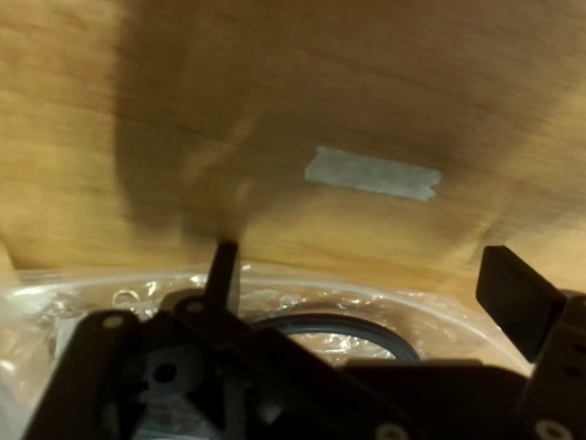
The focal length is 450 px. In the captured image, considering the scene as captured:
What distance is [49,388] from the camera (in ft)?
0.28

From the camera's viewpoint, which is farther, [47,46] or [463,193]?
[463,193]

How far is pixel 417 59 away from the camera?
0.326ft

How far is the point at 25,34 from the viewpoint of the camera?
0.09m

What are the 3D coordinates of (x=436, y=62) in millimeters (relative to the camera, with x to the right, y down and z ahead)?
(32, -35, 100)

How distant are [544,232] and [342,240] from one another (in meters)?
0.07

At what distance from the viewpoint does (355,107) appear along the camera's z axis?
0.11 m

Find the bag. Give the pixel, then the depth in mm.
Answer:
(92,293), 159 mm

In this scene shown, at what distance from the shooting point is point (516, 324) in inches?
5.46

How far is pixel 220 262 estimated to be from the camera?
13.8 cm

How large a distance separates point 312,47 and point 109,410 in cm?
8.2

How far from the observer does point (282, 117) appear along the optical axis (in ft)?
0.36

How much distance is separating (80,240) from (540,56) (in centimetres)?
13.6

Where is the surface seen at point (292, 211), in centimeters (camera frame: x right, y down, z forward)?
(0.0, -0.3, 13.7)

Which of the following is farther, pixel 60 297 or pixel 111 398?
pixel 60 297

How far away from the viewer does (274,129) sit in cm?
11.2

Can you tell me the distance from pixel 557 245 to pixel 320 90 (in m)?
0.11

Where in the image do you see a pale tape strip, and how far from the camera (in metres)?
(374, 175), 0.127 metres

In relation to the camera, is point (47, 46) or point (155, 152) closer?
point (47, 46)
